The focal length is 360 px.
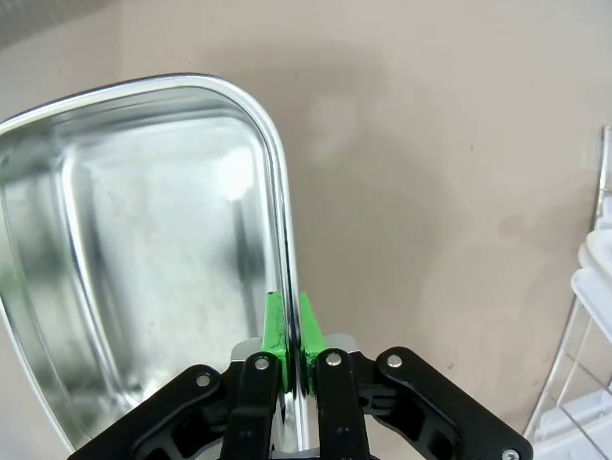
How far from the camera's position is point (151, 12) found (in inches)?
5.41

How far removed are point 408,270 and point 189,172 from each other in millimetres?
111

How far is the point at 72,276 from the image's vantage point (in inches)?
6.30

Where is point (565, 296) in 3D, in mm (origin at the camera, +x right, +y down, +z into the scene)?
(156, 39, 176)

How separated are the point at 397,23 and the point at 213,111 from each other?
9.1 cm

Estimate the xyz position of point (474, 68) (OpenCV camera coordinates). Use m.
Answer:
(0.080, -0.077, 0.148)

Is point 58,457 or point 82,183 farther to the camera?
point 58,457

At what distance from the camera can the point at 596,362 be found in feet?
0.629

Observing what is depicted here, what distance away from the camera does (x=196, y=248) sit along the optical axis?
0.161 metres

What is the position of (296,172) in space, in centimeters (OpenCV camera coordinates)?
(-0.4, -2.5, 15.7)

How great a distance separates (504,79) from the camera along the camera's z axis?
5.86 inches

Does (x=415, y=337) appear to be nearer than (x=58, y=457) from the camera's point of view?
Yes

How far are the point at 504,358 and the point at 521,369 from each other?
0.020 meters

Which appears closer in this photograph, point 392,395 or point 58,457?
point 392,395

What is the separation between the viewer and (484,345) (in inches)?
7.09

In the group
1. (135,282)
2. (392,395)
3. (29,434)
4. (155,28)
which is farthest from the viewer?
(29,434)

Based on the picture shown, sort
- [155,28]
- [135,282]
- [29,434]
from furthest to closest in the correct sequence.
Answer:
[29,434] → [135,282] → [155,28]

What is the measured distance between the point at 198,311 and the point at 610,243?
7.53 inches

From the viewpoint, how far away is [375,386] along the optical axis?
0.319ft

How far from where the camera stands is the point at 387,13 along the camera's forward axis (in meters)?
0.141

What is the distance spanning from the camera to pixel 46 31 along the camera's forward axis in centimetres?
13.5

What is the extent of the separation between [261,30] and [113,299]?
0.487ft

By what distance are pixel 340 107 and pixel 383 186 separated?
40 millimetres
